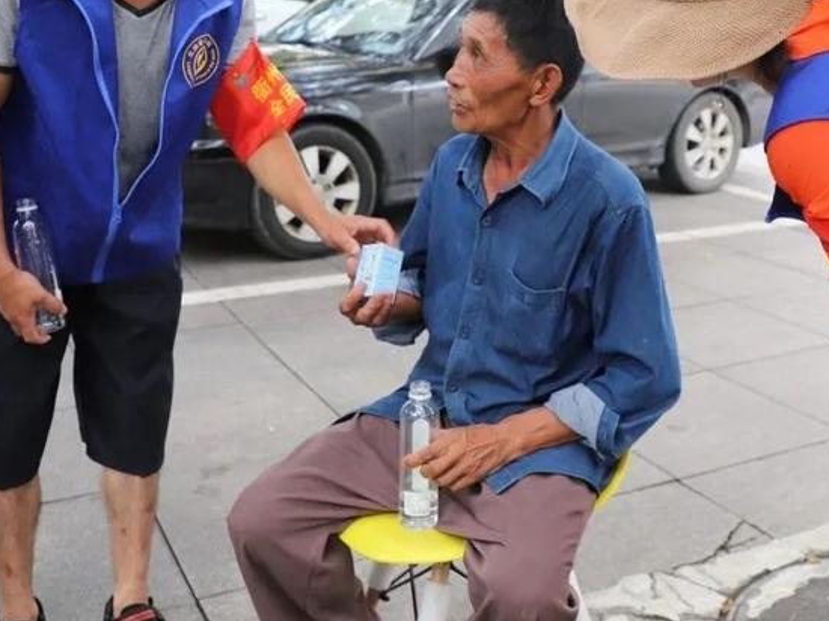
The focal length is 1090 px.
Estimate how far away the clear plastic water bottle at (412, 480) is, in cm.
204.7
